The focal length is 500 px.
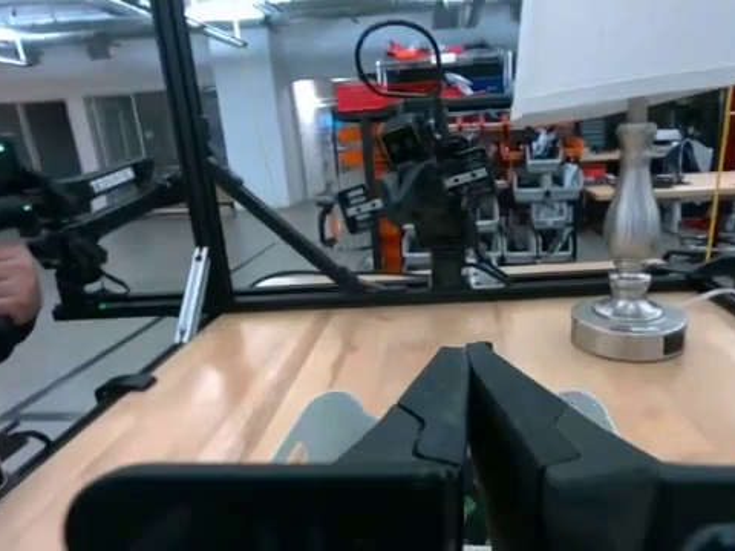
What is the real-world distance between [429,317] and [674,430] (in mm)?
350

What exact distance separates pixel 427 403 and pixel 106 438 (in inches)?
19.18

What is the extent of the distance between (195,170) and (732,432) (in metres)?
0.695

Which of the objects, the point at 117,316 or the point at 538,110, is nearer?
the point at 538,110

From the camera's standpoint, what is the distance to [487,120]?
2.114 metres

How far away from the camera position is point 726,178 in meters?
2.114

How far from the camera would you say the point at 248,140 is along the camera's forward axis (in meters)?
5.224

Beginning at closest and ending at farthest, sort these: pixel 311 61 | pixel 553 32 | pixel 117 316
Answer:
1. pixel 553 32
2. pixel 117 316
3. pixel 311 61

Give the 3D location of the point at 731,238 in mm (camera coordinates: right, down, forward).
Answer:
(2524, -261, 3191)

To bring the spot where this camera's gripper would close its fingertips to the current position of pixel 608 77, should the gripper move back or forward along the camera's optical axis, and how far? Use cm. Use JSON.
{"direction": "forward", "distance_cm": 29.3}

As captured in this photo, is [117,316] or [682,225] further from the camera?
[682,225]

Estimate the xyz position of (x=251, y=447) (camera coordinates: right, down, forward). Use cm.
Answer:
(-9.8, 14.8, 43.5)

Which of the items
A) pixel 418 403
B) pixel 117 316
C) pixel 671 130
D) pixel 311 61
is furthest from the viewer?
pixel 311 61

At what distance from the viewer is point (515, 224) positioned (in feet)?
7.268

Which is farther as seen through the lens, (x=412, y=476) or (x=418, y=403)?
(x=418, y=403)

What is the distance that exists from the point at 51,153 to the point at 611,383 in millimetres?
5988

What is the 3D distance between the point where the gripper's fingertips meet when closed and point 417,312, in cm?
59.6

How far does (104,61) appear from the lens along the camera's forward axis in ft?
16.463

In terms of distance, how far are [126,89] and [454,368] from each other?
5809 mm

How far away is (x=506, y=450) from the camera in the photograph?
0.069 meters

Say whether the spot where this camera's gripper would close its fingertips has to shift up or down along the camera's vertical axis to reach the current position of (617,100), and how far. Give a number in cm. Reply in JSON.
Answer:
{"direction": "up", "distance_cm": 16.8}

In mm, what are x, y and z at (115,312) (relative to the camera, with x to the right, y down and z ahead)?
(-399, 60, 828)

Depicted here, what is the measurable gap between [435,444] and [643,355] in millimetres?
517

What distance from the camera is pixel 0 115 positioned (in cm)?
517.1

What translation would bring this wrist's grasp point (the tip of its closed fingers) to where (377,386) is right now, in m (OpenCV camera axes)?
(-0.009, 0.096, 0.406)

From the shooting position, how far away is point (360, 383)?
0.525 meters

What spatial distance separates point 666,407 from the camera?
0.413m
